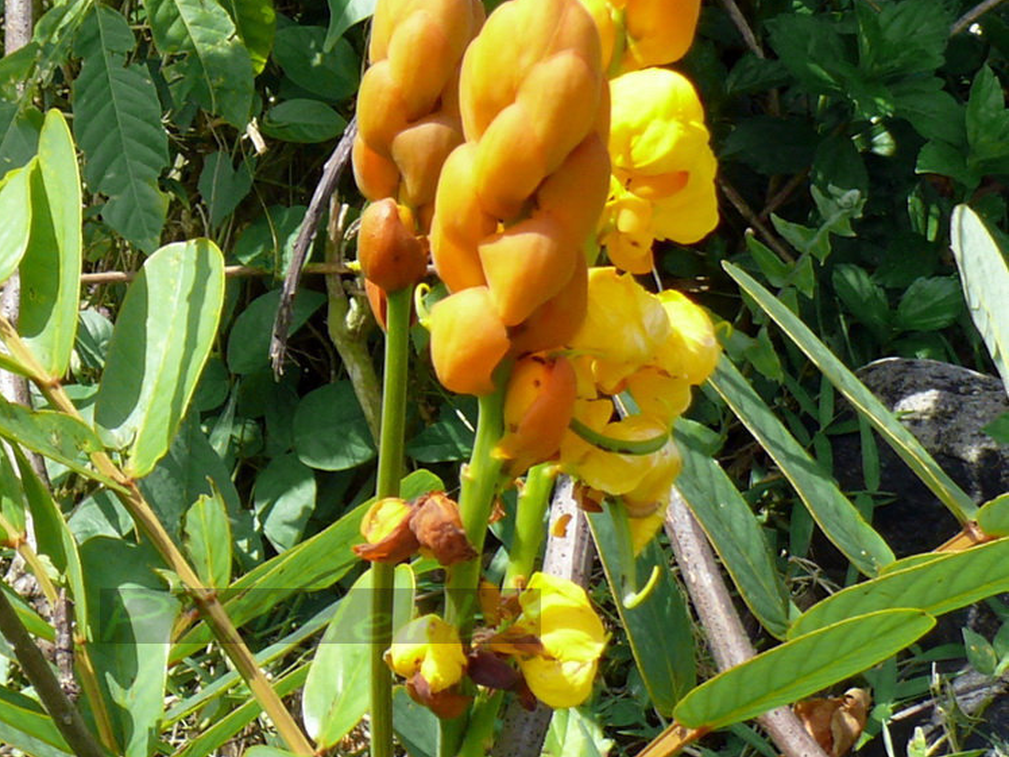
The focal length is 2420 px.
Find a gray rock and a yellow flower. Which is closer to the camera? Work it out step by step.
Gray rock: pixel (942, 435), depth ≈ 150.4 cm
Yellow flower: pixel (657, 167), depth ≈ 70.7 cm
Comparison: 70.7 < 150.4
Answer: yellow flower
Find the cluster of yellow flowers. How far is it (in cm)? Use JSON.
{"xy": [541, 226], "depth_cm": 65.0}
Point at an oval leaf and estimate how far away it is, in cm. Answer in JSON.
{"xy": [800, 667], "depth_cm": 82.5}
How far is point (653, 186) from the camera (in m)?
0.716
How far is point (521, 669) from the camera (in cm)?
75.1
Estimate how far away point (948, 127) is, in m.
1.591
